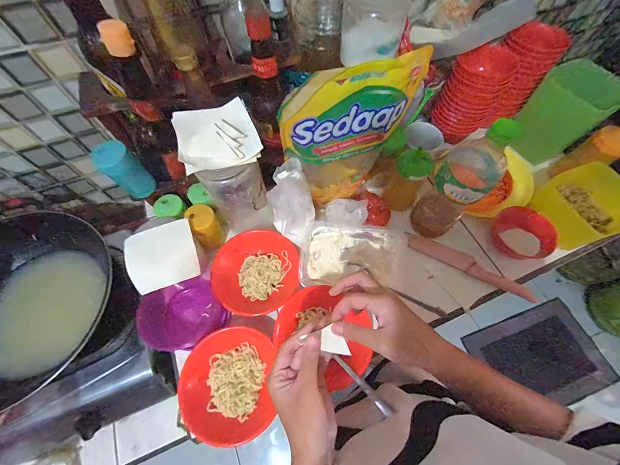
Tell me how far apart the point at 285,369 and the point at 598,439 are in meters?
0.317

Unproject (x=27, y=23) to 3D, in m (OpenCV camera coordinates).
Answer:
(-0.394, -0.291, 0.378)

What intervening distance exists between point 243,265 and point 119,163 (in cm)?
24.3

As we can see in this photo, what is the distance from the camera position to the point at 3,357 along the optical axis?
50.2 cm

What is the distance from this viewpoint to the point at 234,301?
451mm

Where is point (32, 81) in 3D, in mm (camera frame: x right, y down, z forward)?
(-442, -241, 433)

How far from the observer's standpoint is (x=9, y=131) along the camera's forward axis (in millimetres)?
485

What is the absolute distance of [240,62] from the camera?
44.4 centimetres

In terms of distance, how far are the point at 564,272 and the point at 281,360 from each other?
5.668 ft

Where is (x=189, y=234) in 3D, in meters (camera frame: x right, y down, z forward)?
(-0.191, 0.003, 0.431)

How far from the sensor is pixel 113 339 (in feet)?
1.841

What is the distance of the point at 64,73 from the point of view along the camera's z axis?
0.437 m

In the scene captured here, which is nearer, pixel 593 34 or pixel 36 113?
pixel 36 113

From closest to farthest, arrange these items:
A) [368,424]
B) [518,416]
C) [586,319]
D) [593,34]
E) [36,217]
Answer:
[518,416]
[368,424]
[36,217]
[593,34]
[586,319]

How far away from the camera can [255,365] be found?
0.422 meters

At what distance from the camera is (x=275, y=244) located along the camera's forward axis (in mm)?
511

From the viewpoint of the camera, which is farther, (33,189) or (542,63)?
(33,189)

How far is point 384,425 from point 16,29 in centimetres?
72.9

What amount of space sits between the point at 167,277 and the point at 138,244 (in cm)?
6.6

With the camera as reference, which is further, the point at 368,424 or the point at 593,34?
the point at 593,34

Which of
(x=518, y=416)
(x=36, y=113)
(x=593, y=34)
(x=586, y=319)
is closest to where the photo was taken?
(x=518, y=416)

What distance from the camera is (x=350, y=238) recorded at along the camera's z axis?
49.0 centimetres

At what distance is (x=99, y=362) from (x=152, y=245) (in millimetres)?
313
